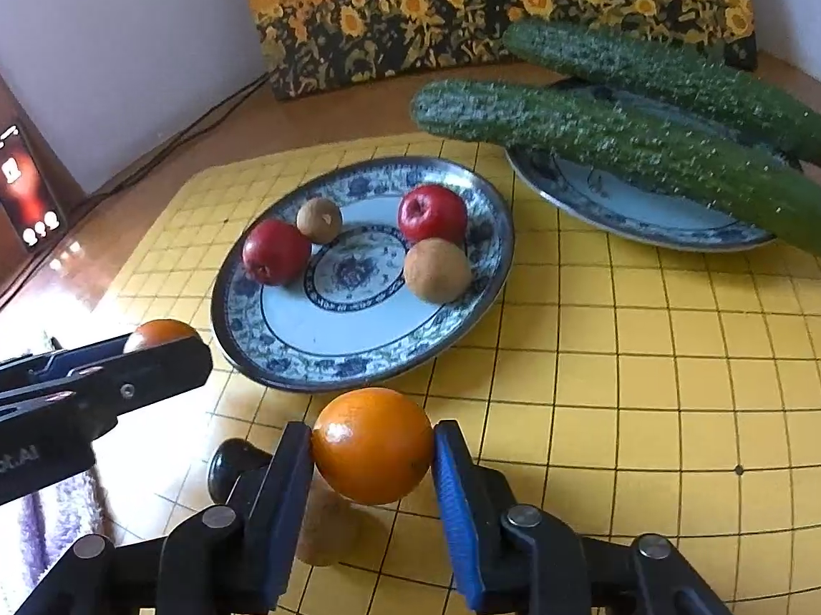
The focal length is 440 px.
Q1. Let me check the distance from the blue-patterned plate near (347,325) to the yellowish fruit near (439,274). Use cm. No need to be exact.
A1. About 5 centimeters.

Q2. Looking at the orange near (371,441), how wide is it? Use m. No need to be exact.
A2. About 0.03 meters.

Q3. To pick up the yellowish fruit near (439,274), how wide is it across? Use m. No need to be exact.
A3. About 0.03 meters.

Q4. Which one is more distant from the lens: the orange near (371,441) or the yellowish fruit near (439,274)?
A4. The yellowish fruit.

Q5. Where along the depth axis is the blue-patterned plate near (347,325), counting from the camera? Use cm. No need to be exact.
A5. About 19 centimeters.

